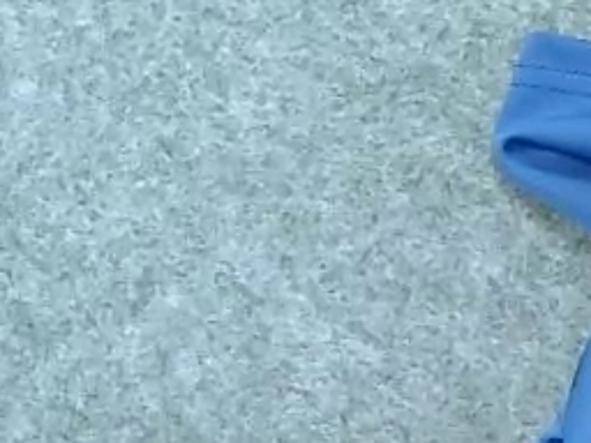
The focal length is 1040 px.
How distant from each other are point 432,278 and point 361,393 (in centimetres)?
4.0

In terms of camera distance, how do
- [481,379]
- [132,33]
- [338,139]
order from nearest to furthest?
[481,379] < [338,139] < [132,33]

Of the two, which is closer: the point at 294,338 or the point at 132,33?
the point at 294,338

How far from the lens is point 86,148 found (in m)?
0.354

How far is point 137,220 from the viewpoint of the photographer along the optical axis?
0.339 m

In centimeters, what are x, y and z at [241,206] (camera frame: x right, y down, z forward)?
(-1.6, -0.4, 33.2)

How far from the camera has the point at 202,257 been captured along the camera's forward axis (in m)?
0.329

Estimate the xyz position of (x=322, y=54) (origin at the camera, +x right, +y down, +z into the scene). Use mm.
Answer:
(9, -53, 344)

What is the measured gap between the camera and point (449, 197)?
0.314 meters

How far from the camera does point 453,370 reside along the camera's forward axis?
29.4 cm

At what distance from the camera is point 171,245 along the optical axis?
0.333m

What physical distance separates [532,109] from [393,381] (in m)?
0.088

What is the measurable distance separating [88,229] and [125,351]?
0.043 metres

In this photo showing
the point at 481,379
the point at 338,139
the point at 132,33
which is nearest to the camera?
the point at 481,379

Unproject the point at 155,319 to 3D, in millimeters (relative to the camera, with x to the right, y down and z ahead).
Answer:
(-42, 30, 325)

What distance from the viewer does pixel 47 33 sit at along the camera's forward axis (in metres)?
0.374

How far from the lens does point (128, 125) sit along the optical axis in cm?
35.3

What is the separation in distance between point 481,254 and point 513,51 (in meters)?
0.067

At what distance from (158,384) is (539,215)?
0.124 meters

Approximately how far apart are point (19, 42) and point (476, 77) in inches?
6.07

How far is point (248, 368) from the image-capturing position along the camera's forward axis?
1.022ft

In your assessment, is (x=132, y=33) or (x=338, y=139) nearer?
(x=338, y=139)

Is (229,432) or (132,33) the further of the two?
(132,33)
